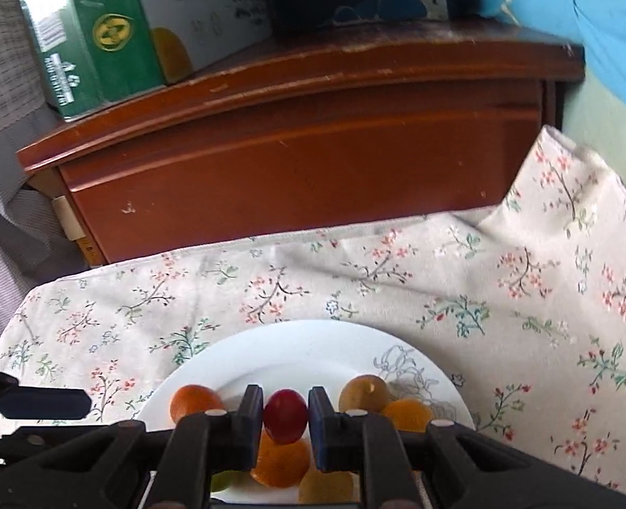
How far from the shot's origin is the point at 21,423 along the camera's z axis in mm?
238

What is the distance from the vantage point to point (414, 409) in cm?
17.6

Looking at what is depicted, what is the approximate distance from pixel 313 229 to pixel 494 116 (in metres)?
0.18

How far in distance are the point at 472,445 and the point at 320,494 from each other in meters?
0.11

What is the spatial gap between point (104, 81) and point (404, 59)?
0.723ft

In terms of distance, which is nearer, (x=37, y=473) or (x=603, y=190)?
(x=37, y=473)

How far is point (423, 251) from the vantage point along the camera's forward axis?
0.31 metres

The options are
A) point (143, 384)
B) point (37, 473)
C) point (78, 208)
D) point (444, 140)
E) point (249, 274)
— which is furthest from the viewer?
point (78, 208)

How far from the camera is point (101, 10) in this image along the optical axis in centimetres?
22.1

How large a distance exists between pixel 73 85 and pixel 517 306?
38.0 centimetres

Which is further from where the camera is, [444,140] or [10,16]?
[10,16]

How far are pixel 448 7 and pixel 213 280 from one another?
1.283 feet

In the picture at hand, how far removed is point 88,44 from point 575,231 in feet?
1.28

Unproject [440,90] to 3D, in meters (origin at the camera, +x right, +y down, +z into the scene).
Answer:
(0.094, -0.121, 0.264)

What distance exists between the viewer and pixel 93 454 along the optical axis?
0.221ft

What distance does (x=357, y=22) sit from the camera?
431mm

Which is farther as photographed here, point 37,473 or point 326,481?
point 326,481

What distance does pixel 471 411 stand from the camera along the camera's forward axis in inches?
7.97

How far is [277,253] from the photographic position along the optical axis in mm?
336

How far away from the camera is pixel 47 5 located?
0.705 feet

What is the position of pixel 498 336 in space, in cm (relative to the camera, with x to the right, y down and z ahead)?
(12.1, 4.9, 23.2)

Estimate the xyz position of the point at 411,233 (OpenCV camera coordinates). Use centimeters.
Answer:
(8.3, -1.9, 32.9)

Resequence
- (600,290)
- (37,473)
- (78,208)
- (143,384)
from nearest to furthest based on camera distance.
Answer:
(37,473), (600,290), (143,384), (78,208)
